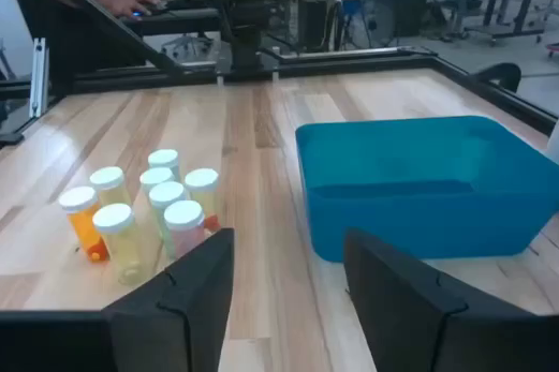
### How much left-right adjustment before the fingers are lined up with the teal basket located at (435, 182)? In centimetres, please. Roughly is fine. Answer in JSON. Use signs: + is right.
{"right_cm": 17}

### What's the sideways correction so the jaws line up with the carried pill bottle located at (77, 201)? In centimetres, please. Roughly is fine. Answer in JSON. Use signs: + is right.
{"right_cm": -15}

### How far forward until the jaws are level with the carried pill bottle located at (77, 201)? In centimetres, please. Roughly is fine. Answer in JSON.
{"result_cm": 14}

